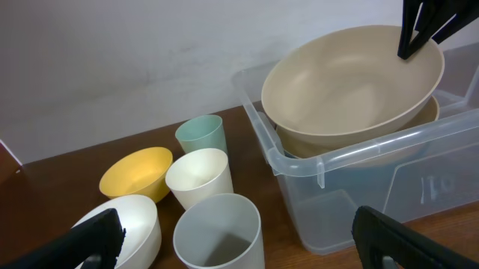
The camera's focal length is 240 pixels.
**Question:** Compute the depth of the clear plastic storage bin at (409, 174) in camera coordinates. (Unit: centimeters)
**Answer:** 20.3 centimetres

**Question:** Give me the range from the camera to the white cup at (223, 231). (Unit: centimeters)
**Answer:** 25.1 centimetres

